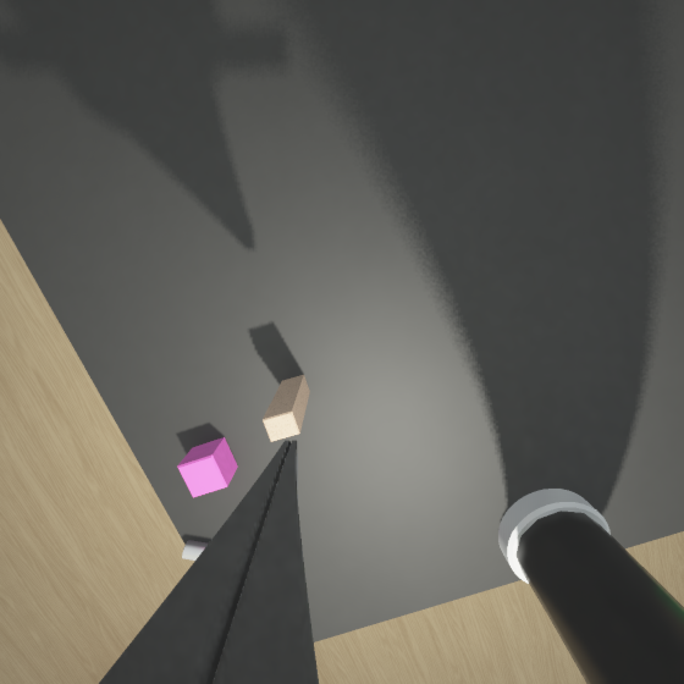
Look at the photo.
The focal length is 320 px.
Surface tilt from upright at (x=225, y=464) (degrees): 0
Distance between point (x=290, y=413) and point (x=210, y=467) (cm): 10.3
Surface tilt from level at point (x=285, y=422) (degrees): 1
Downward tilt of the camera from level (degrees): 78
